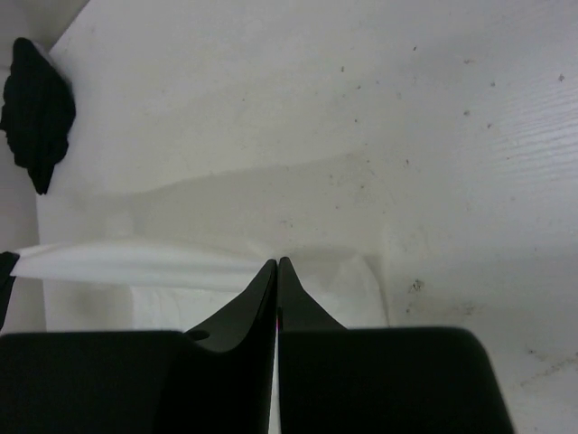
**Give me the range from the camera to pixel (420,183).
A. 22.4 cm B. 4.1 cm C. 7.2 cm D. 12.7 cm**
A

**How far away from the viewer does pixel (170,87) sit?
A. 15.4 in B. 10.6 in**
A

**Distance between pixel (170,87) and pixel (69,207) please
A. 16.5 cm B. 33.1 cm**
B

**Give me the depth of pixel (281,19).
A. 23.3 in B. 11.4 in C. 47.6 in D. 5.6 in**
B

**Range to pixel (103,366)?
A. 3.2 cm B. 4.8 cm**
A

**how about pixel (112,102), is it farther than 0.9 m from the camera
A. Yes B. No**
B

